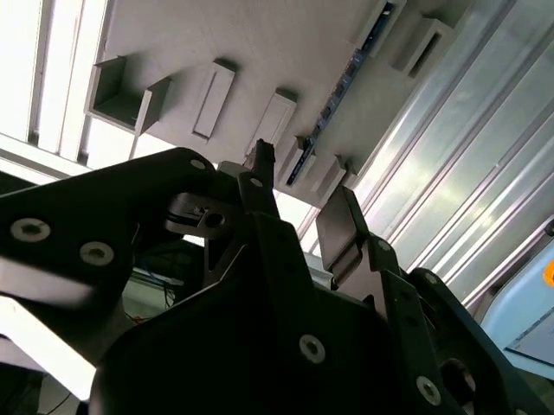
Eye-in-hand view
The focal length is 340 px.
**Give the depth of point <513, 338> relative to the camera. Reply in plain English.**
The camera sees point <513, 338> at a depth of 13.1 in.

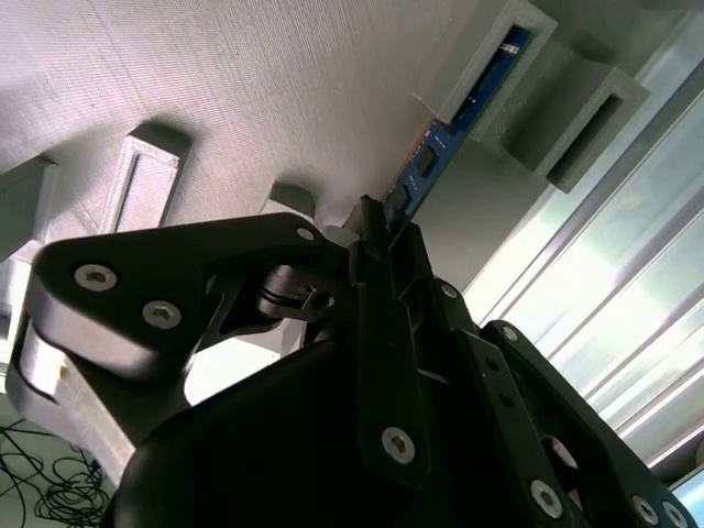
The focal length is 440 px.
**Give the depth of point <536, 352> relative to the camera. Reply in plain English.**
The camera sees point <536, 352> at a depth of 4.6 in.

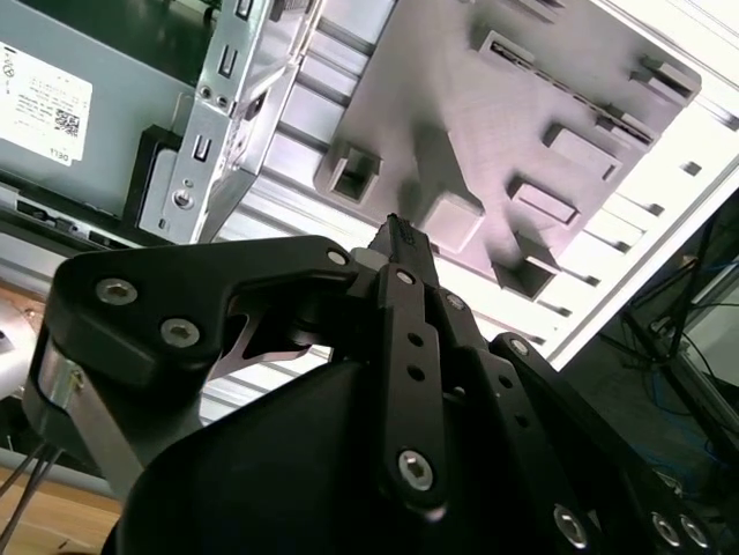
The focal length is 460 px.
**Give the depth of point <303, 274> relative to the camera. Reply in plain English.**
The camera sees point <303, 274> at a depth of 4.2 in.

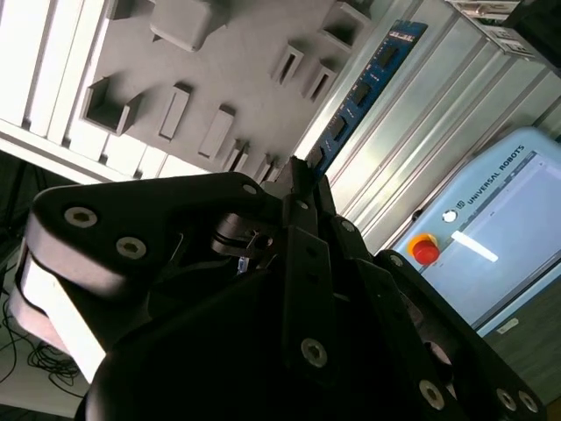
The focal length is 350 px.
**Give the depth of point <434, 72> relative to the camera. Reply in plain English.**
The camera sees point <434, 72> at a depth of 13.8 in.

